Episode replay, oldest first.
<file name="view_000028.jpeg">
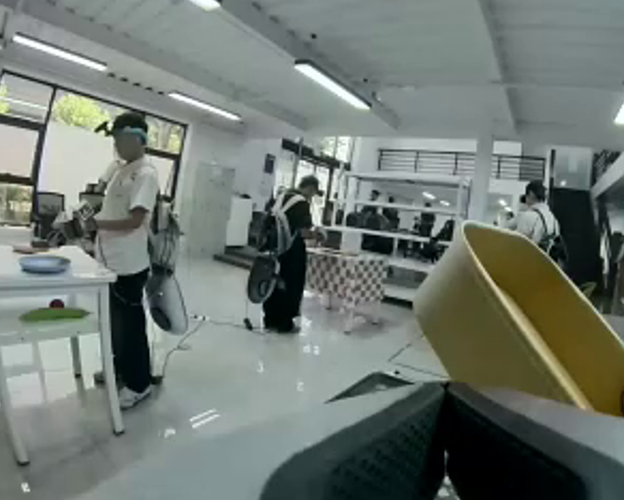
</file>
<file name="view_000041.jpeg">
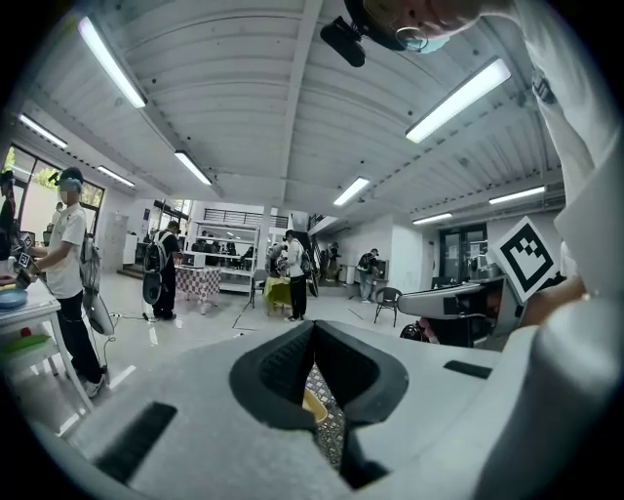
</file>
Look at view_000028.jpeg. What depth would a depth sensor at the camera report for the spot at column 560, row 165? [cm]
467 cm
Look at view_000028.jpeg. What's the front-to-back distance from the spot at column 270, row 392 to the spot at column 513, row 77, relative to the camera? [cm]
43 cm
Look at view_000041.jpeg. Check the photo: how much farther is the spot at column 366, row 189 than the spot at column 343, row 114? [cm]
191 cm
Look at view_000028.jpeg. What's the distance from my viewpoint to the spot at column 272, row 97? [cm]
485 cm
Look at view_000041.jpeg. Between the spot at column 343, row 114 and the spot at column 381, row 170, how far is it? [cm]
139 cm
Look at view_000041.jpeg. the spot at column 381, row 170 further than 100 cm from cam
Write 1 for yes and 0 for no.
1
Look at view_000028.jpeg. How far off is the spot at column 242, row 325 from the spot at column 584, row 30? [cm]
400 cm
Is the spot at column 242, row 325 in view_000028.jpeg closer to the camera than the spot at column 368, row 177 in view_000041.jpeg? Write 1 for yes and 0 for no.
0
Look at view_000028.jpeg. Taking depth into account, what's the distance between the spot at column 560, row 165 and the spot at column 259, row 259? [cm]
556 cm
